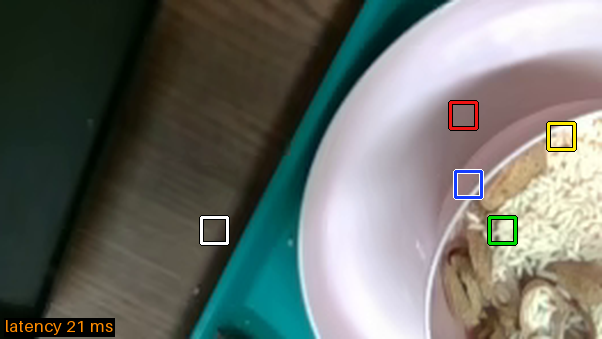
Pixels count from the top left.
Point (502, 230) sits 23.4 cm from the camera.
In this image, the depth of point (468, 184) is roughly 23.2 cm.
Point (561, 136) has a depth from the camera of 23.4 cm.
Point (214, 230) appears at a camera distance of 26.8 cm.
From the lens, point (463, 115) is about 24.4 cm away.
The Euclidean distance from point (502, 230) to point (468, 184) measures 1.8 cm.
